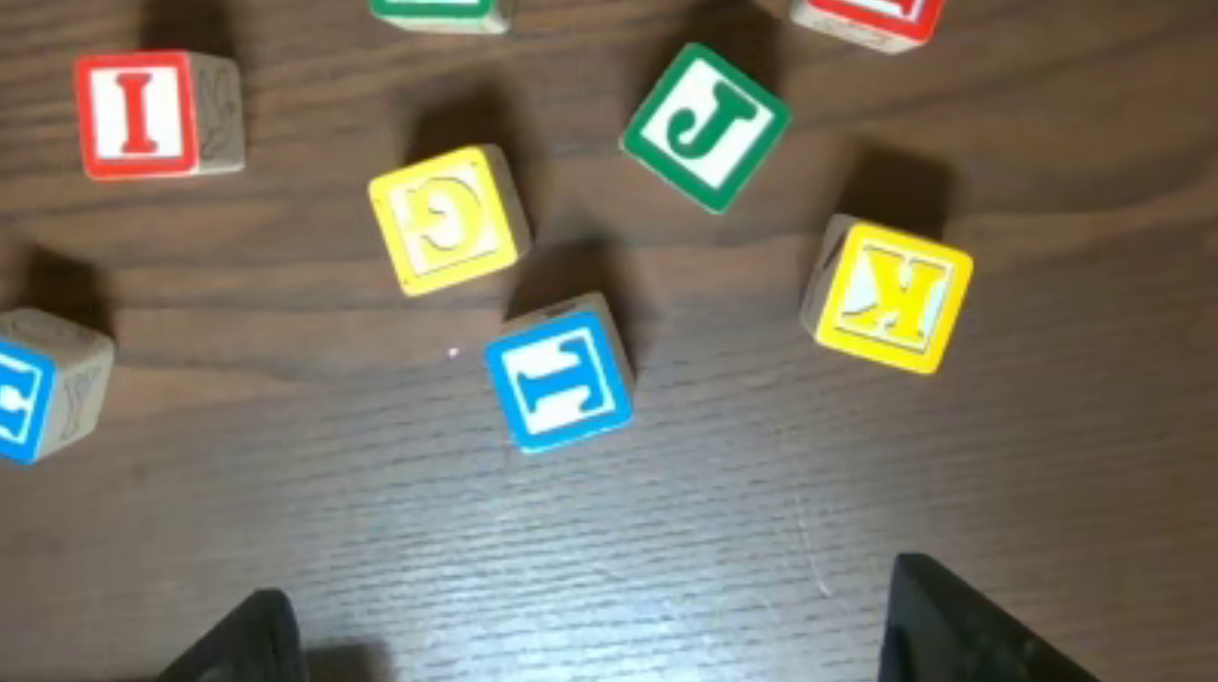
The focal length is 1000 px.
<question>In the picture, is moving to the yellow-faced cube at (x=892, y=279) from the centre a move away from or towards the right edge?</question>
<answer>Towards.</answer>
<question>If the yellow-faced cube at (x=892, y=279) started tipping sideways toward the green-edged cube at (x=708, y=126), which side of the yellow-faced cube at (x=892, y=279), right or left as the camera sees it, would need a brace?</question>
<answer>Left.</answer>
